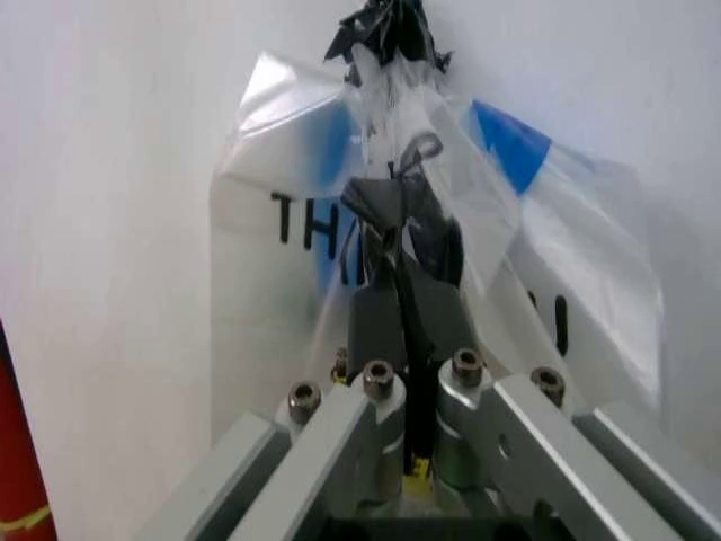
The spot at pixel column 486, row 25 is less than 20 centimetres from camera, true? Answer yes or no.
no
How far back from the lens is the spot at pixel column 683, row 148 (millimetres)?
231 millimetres
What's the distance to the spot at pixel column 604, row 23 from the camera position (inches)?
9.3 inches
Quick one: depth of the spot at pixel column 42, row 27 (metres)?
0.470 metres
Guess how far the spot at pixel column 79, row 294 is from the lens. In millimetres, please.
547 millimetres
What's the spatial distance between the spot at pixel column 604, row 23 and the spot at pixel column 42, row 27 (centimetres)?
62.6 centimetres
